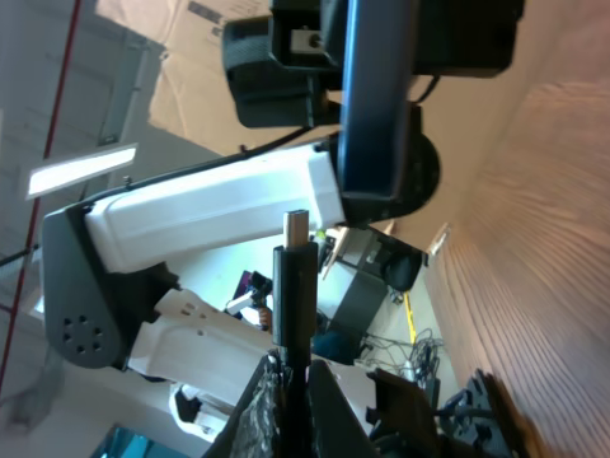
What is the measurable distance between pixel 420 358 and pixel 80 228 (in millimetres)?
3385

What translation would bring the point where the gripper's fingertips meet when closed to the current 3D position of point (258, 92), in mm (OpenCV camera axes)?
(-28, -116, 152)

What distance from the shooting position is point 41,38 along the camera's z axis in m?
2.93

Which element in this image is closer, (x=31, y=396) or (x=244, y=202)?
(x=244, y=202)

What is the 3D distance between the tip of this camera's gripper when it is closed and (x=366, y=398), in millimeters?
278

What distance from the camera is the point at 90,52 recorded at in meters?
3.18

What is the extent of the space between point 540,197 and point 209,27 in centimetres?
67.8

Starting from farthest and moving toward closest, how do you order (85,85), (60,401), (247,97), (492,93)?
(60,401), (85,85), (492,93), (247,97)

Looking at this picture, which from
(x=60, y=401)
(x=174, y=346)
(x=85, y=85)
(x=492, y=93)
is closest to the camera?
(x=174, y=346)

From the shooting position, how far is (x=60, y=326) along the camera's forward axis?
0.977ft

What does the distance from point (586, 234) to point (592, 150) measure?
0.12 metres

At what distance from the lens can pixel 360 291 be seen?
395.9 centimetres

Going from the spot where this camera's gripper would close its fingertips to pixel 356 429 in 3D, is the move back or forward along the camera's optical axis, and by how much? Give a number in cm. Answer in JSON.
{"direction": "back", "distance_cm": 3.2}

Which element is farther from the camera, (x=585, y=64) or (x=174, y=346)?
(x=585, y=64)

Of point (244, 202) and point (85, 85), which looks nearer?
point (244, 202)

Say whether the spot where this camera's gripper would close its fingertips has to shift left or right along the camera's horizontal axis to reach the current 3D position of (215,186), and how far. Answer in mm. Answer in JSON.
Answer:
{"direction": "left", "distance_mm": 58}

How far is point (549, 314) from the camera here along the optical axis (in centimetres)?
44.3

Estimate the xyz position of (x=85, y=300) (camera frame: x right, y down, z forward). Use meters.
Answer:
(-0.155, 0.051, 0.290)

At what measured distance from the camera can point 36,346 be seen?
4.17 meters

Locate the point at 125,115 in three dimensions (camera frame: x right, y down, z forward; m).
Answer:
(-1.541, -0.975, 3.518)

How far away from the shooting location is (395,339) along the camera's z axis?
12.067 ft

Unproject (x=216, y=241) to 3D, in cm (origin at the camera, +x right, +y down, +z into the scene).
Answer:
(-6.0, 0.8, 28.0)

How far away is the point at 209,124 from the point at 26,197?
90.28 inches

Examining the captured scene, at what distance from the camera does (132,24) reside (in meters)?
0.84

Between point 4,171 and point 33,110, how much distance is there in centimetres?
51.8

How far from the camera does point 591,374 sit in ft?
1.17

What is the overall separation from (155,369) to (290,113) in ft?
0.70
